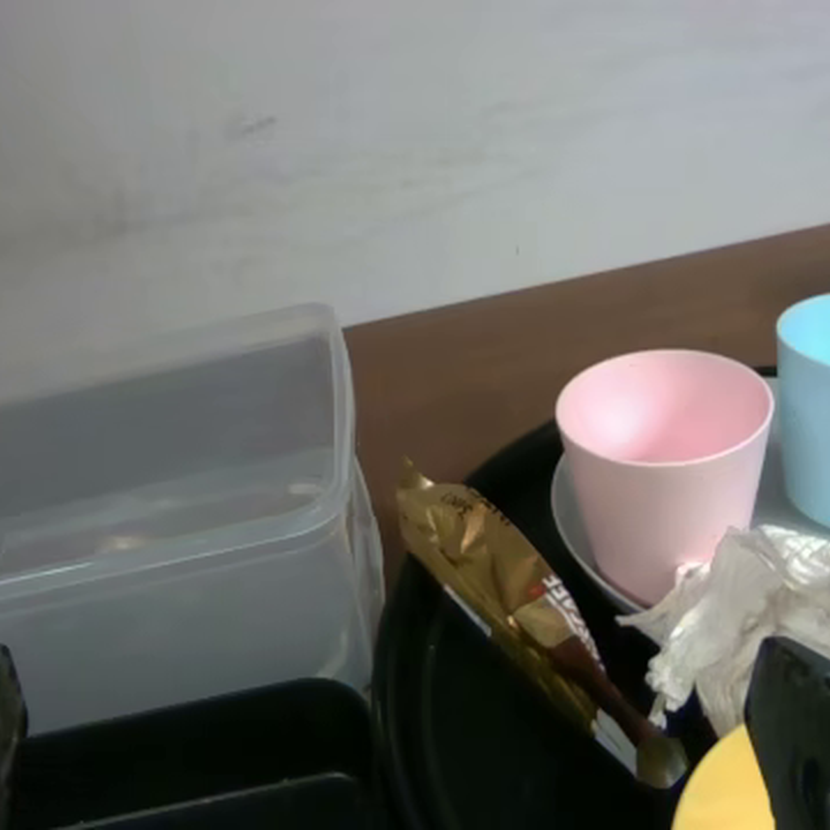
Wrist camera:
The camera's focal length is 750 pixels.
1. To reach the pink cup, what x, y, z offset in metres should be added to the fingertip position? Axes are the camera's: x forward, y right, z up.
(0.210, 0.111, 0.035)
